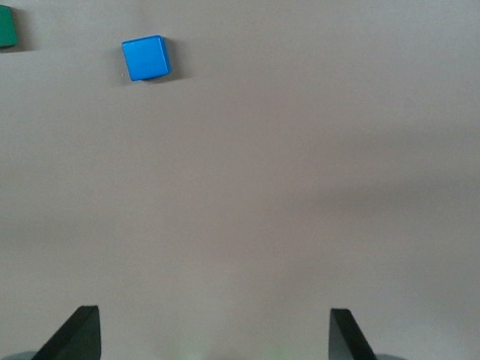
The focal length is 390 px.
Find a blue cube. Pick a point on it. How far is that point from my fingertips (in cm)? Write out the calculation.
Where the fingertips would meet: pixel (219, 318), depth ≈ 16.4 cm
Blue cube: pixel (147, 57), depth ≈ 50.1 cm
Ahead = object depth - fingertip depth = 50.1 - 16.4 = 33.7 cm
Right of the fingertips ≈ -11.5 cm
Down from the fingertips ≈ -21.2 cm
Total distance = sqrt(ahead^2 + right^2 + down^2) = sqrt(33.7^2 + (-11.5)^2 + (-21.2)^2) = 41.4 cm
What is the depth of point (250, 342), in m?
0.700
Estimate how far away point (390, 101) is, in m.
0.584
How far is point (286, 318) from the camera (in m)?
0.689
